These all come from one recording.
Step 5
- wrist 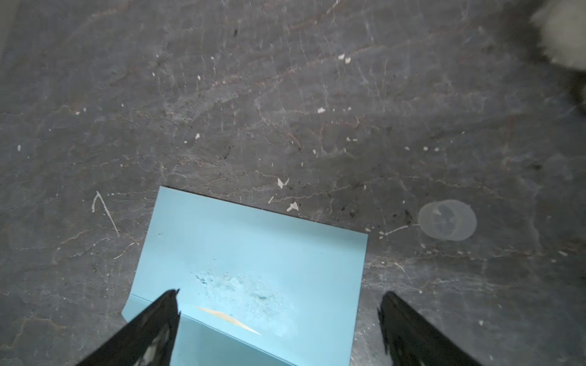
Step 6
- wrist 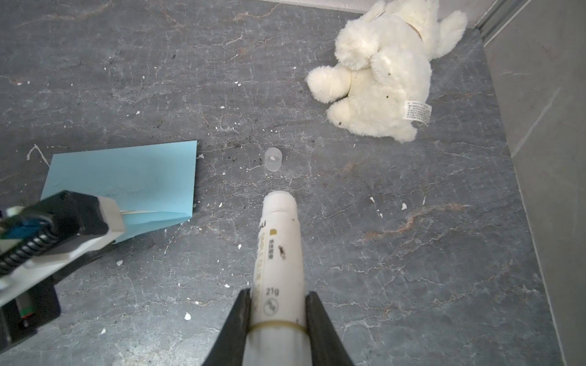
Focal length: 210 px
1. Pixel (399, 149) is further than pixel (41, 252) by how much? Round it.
20 cm
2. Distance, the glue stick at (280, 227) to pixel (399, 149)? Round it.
31 cm
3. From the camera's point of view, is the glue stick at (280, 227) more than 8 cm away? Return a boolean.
true
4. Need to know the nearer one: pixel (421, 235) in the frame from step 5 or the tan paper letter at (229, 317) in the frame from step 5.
pixel (421, 235) in the frame from step 5
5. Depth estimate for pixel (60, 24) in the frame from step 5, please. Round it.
35 cm
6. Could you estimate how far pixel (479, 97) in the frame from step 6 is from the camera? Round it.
37 cm
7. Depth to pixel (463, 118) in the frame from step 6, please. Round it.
36 cm
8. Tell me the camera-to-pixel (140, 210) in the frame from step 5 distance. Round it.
24 cm
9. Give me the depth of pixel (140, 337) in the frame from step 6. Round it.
24 cm
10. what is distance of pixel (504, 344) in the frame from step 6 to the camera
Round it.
25 cm
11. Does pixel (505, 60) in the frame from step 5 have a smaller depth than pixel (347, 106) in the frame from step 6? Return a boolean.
true
